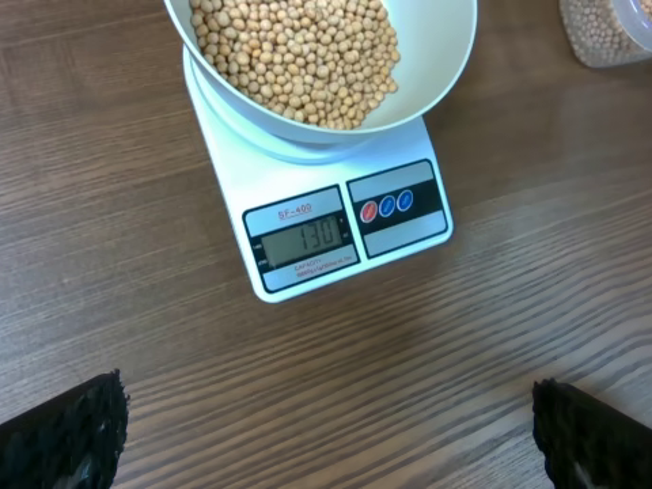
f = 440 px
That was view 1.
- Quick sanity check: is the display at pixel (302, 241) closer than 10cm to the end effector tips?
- No
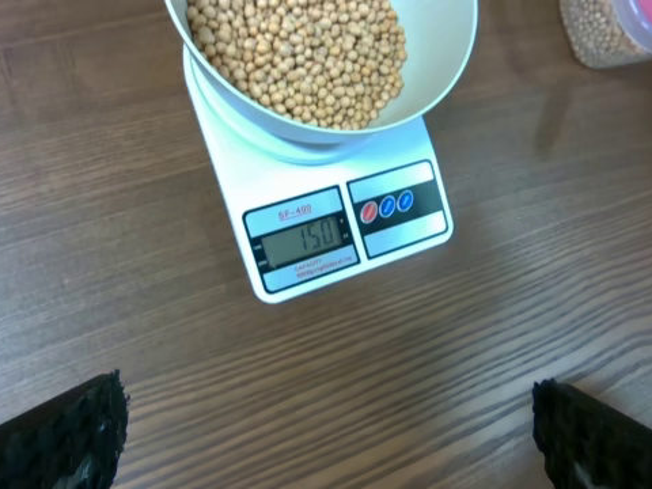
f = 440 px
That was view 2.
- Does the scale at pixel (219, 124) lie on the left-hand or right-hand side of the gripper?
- Left
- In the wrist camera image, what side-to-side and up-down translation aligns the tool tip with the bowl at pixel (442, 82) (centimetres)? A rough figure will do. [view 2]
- Right by 6cm, up by 5cm
